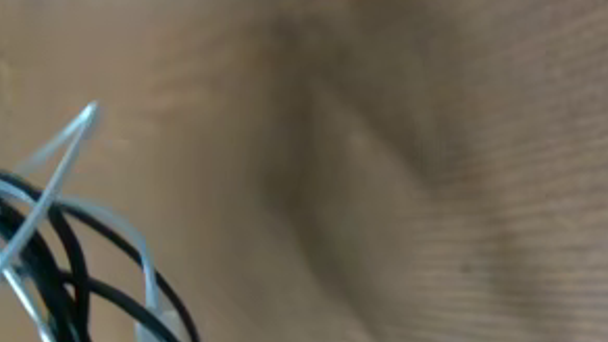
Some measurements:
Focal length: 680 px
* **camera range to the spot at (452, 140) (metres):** 0.233
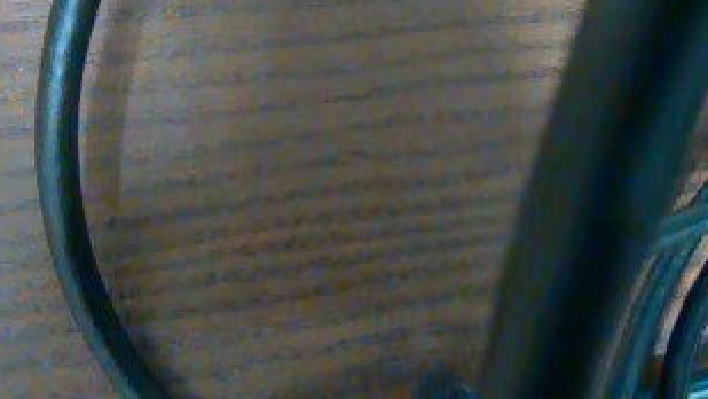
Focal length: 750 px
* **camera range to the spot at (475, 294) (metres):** 0.112
